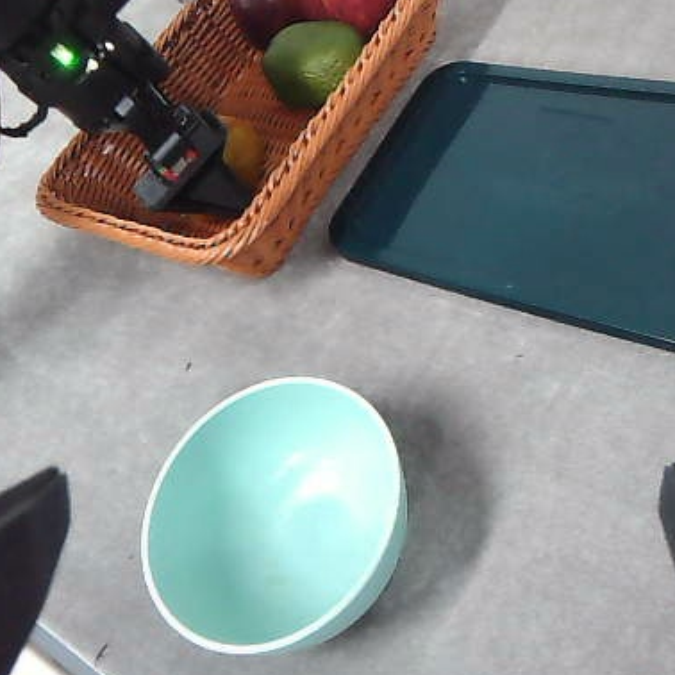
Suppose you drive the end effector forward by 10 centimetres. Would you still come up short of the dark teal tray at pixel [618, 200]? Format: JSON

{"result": true}

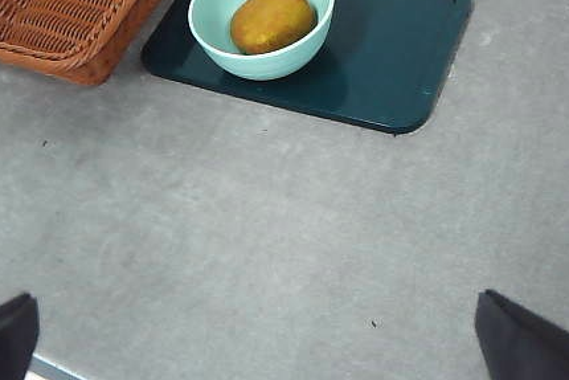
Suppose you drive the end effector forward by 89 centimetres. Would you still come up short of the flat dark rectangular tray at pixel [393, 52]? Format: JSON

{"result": false}

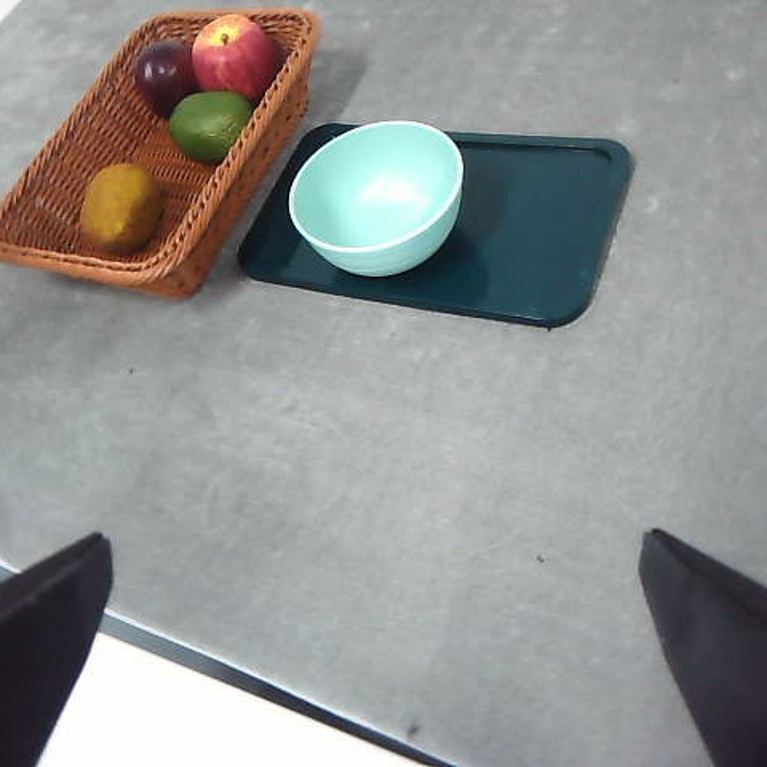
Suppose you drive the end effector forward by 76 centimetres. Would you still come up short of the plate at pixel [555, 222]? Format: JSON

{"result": false}

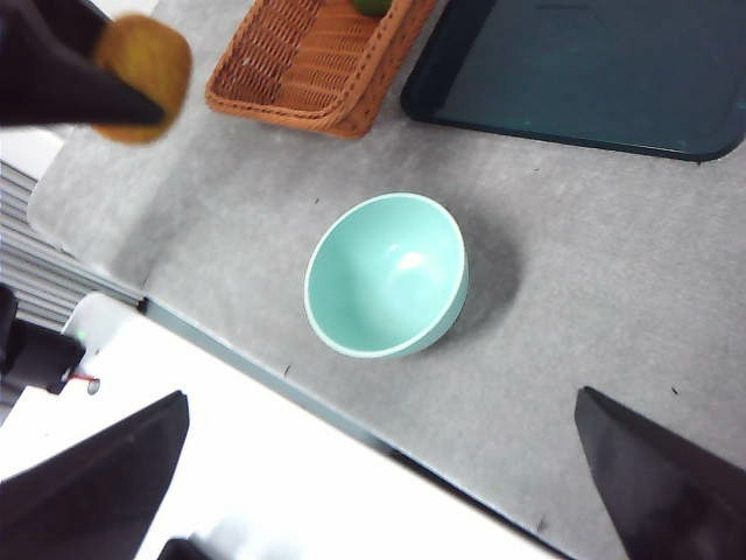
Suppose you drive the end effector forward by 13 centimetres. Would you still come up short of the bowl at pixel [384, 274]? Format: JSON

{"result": true}

